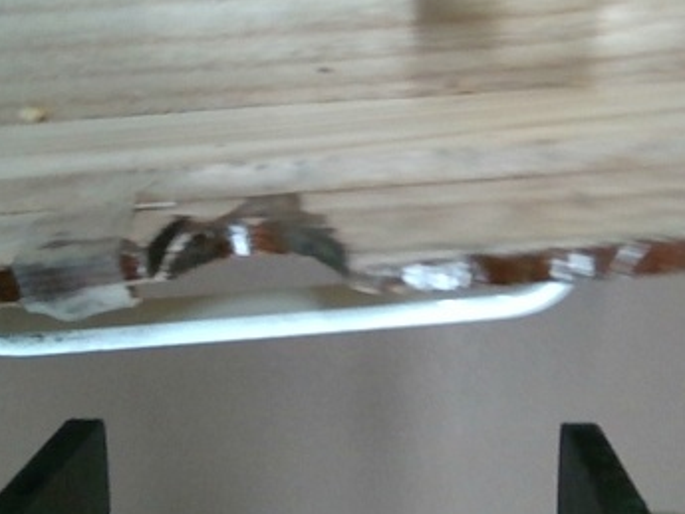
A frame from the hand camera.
Quick one: depth of pixel (529, 453)?
(a) 274.2 cm
(b) 77.0 cm
(c) 40.8 cm
(d) 145.3 cm
Answer: (c)
Give me the range from the camera to pixel (441, 126).
(a) 13.1 cm
(b) 9.0 cm
(c) 19.0 cm
Answer: (c)
Depth estimate for pixel (483, 112), please.
(a) 19.6 cm
(b) 42.7 cm
(c) 29.0 cm
Answer: (a)
Find the distance between pixel (274, 449) and the camera.
(a) 39.9 cm
(b) 102.5 cm
(c) 164.3 cm
(d) 63.9 cm
Answer: (a)
Which one is farther, camera-wise: pixel (545, 346) or pixel (48, 276)?
(a) pixel (545, 346)
(b) pixel (48, 276)
Answer: (a)
From where this photo was taken, how far away is pixel (455, 78)?
(a) 36.7 cm
(b) 11.2 cm
(c) 20.2 cm
Answer: (c)
Tell me the distance between pixel (441, 126) and pixel (48, 276).
(a) 9.7 cm
(b) 5.3 cm
Answer: (a)
